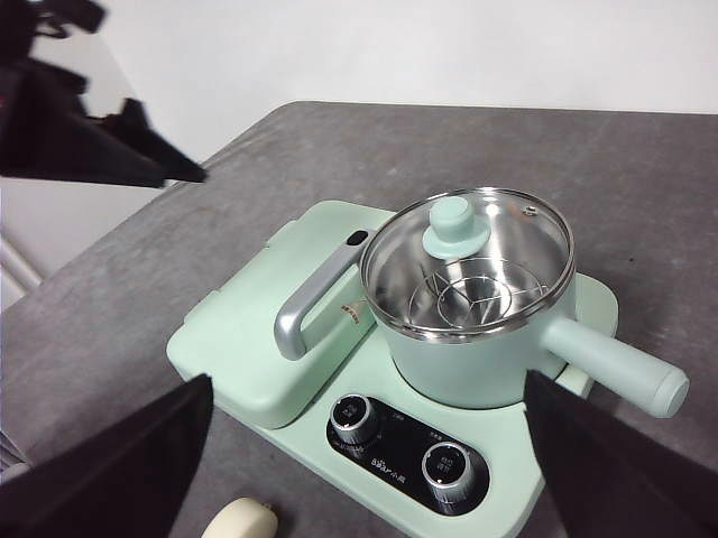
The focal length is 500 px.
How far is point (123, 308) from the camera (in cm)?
70.8
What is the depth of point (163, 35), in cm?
124.4
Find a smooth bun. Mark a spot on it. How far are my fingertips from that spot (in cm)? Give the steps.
Where the fingertips would meet: pixel (372, 388), depth: about 12.3 cm
Smooth bun: pixel (244, 519), depth: about 38.4 cm
Ahead = object depth - fingertip depth = 38.4 - 12.3 = 26.1 cm
Right of the fingertips: about -9.5 cm
Down from the fingertips: about 16.1 cm
Straight-line distance = sqrt(ahead^2 + right^2 + down^2) = sqrt(26.1^2 + (-9.5)^2 + 16.1^2) = 32.1 cm
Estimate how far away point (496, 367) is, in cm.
34.4
